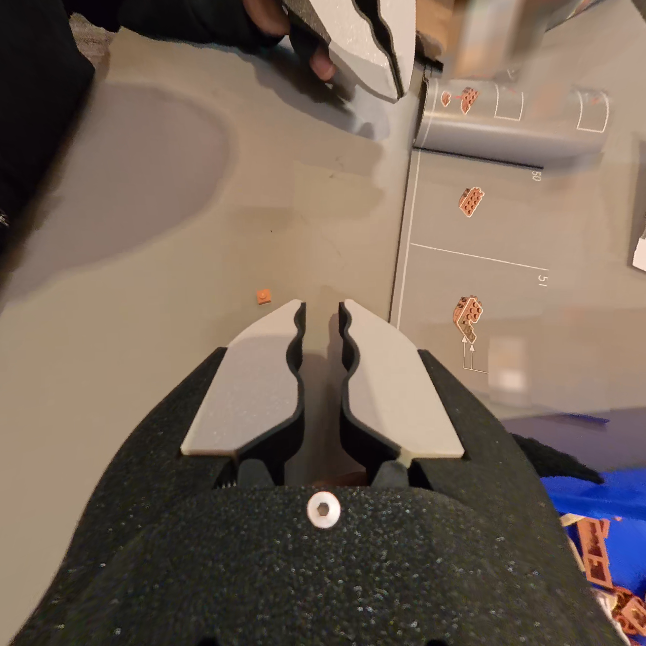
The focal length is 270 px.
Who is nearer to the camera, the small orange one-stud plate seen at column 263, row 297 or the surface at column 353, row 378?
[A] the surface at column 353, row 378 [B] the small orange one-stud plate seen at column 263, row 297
A
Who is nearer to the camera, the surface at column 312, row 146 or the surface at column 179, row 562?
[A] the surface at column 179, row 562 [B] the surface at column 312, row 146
A
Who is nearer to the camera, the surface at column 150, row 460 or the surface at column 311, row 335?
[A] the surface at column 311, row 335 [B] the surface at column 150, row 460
B
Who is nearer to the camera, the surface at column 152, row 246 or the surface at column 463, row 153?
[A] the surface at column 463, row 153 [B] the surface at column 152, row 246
B
